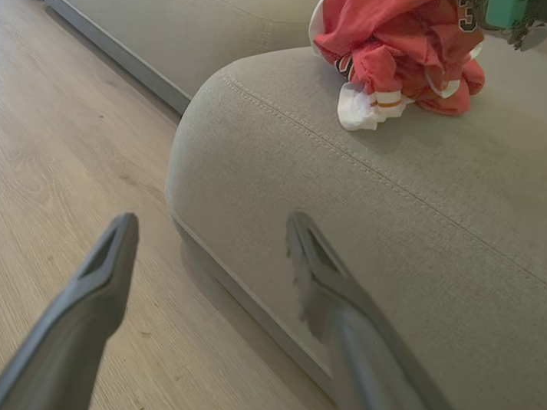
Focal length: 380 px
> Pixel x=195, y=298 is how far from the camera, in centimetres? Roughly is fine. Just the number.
60
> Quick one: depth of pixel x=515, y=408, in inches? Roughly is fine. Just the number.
13
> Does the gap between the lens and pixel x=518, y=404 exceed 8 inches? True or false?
True.
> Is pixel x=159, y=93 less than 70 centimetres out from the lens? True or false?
False.
